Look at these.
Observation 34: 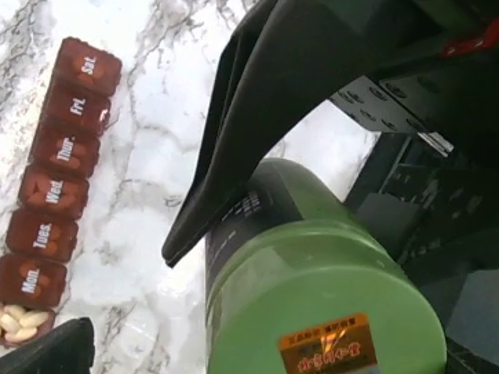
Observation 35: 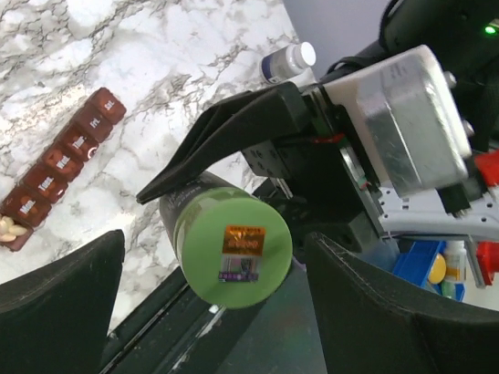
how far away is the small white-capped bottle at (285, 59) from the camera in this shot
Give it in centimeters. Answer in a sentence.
The small white-capped bottle at (285, 59) sits about 57.8 centimetres away.
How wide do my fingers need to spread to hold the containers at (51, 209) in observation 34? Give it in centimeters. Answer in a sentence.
It's about 2.4 centimetres across.
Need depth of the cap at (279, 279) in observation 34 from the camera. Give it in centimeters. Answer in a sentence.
Its depth is about 10.3 centimetres.
